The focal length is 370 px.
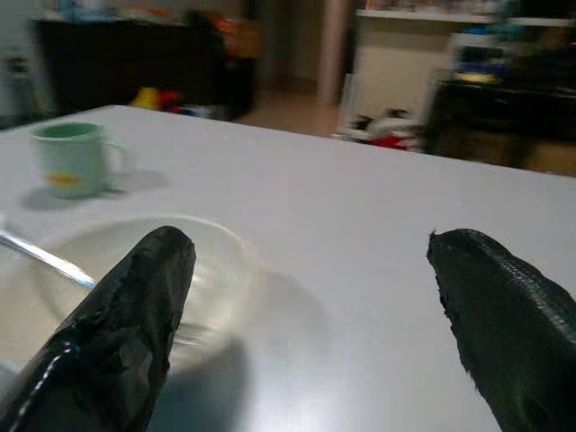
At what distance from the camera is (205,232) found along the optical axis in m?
0.303

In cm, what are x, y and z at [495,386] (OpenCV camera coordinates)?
(4.3, 3.6, 7.5)

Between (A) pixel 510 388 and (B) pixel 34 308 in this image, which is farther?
(B) pixel 34 308

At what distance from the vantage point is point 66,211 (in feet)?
1.438

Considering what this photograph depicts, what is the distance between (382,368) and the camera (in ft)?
0.856

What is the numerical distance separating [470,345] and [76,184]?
0.475 metres

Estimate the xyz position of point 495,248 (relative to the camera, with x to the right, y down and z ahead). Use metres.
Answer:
(0.045, 0.008, 0.079)

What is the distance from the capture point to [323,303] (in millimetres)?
317

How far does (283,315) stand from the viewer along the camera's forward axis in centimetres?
30.3

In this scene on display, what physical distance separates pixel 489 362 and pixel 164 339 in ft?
0.223

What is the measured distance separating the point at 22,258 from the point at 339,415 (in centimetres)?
23.4

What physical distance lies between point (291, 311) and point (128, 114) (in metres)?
0.746

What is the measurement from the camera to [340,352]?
0.894 ft

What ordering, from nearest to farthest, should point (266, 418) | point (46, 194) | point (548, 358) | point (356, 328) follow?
1. point (548, 358)
2. point (266, 418)
3. point (356, 328)
4. point (46, 194)

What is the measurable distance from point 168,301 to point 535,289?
0.073 meters

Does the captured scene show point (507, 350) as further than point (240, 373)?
No

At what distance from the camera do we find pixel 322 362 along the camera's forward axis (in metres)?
0.264

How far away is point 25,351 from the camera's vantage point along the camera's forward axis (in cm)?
20.1

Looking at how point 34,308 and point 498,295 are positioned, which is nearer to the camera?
point 498,295

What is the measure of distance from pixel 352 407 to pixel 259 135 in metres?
0.615

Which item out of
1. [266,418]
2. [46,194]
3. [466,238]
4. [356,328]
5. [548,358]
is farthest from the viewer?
[46,194]

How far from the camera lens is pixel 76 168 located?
17.25 inches

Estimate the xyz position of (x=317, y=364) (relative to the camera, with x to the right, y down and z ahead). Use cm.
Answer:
(2.2, 10.9, 26.2)
